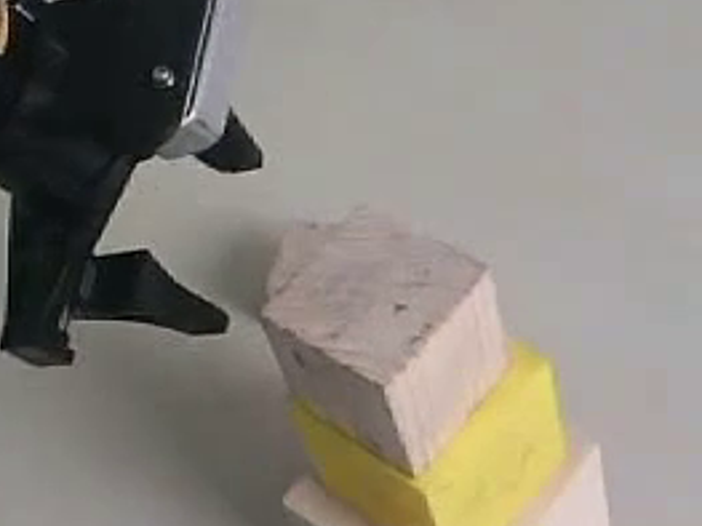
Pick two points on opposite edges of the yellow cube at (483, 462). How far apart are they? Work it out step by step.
Real size: about 7.8 cm
Edges: (346, 498), (568, 441)
Apparent size = sqrt((568 - 346)^2 + (498 - 441)^2) = 229 px
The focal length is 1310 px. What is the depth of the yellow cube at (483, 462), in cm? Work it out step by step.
Depth = focal length * real size / apparent size = 1310 * 7.8 / 229 = 44.6 cm
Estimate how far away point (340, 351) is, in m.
0.373
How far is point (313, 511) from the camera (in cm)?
47.0
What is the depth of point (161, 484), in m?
0.596
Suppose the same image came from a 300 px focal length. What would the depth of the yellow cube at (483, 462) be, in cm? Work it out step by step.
Depth = focal length * real size / apparent size = 300 * 7.8 / 229 = 10.2 cm
